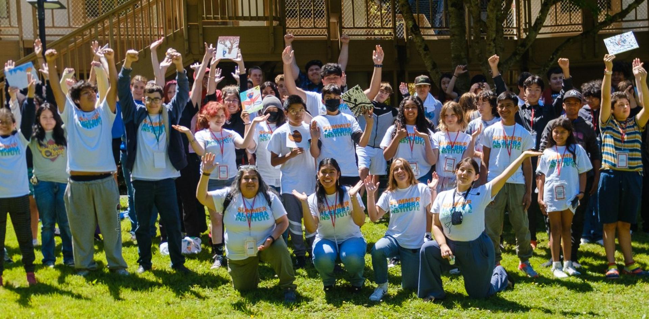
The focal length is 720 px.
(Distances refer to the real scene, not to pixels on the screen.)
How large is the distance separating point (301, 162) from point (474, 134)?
1738mm

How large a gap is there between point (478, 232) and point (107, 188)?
3435 millimetres

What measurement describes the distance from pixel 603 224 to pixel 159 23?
826 centimetres

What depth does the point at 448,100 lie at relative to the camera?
1013 cm

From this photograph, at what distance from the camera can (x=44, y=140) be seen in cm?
746

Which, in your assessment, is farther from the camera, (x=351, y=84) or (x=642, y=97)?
(x=351, y=84)

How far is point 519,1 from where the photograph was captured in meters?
14.0

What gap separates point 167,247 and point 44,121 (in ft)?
6.00

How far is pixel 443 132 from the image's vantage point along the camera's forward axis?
760 centimetres

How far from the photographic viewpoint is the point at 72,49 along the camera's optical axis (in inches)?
514

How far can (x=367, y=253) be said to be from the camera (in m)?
7.81

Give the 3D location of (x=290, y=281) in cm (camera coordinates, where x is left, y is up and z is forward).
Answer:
(30, -108, 635)

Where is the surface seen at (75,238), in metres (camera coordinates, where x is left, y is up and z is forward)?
(2.36, -0.75, 6.84)

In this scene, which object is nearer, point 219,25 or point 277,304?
point 277,304

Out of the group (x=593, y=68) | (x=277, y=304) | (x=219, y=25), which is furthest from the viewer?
(x=593, y=68)

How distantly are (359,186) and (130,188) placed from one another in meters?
2.87

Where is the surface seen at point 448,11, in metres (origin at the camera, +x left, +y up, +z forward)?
(-2.13, 2.54, 12.41)

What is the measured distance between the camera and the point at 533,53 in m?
14.2

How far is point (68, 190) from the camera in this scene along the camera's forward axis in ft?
22.2

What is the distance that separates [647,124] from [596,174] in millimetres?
1822

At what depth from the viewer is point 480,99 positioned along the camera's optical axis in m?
7.72

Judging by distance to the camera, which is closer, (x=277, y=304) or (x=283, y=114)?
(x=277, y=304)

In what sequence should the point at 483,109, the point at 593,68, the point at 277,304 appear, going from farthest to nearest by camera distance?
the point at 593,68 > the point at 483,109 > the point at 277,304
